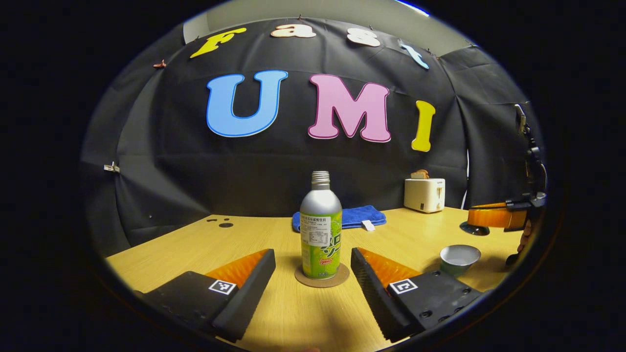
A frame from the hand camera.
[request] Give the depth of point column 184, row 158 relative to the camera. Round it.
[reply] Approx. 47 centimetres.
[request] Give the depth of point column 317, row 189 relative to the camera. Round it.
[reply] Approx. 21 centimetres.
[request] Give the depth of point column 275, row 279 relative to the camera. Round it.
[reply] Approx. 21 centimetres.
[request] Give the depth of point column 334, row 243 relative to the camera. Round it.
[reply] Approx. 20 centimetres.
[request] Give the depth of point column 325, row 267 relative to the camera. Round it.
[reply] Approx. 20 centimetres.
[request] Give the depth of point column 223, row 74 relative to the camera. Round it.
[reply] Approx. 42 centimetres.
